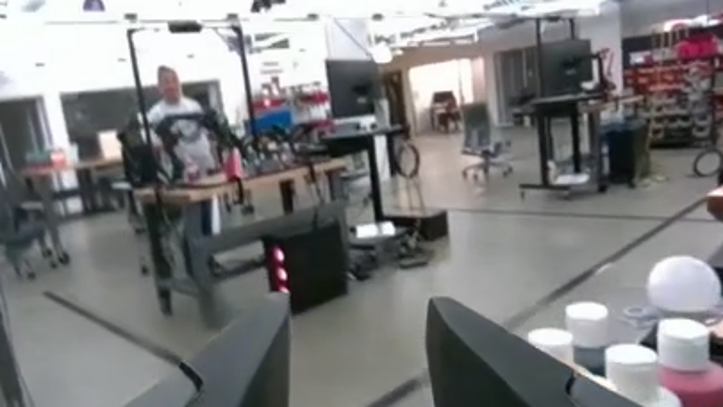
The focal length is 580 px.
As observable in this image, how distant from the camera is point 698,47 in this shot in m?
5.93

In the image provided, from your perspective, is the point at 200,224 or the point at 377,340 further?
the point at 200,224

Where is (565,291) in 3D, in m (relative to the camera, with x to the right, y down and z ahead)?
(1.156, 0.509, 3.394)

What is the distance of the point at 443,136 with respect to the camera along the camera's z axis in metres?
6.30

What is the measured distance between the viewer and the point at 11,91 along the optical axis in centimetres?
497.6

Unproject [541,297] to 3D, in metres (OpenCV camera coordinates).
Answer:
(1.024, 0.540, 3.385)

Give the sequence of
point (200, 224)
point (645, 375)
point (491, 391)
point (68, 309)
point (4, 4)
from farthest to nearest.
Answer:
1. point (4, 4)
2. point (68, 309)
3. point (200, 224)
4. point (645, 375)
5. point (491, 391)

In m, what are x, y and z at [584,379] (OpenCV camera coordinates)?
(0.028, 0.022, 0.075)

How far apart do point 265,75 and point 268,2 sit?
66.9 cm

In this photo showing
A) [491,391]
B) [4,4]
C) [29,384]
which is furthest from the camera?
[4,4]

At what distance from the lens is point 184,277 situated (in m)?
3.77

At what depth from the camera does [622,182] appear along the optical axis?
5.73m

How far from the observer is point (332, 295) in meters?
3.79

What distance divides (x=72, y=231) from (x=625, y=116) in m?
5.67

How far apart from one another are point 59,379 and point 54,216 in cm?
302.9

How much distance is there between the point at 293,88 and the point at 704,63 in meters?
4.01

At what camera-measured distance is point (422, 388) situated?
249.3cm

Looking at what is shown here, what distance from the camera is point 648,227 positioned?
447.3 centimetres

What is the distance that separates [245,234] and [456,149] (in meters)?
3.31

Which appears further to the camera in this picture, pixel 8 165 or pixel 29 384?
pixel 8 165

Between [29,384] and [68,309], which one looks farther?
[68,309]

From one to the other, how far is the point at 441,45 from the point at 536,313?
11.695 feet

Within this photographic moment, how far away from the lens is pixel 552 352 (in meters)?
0.37
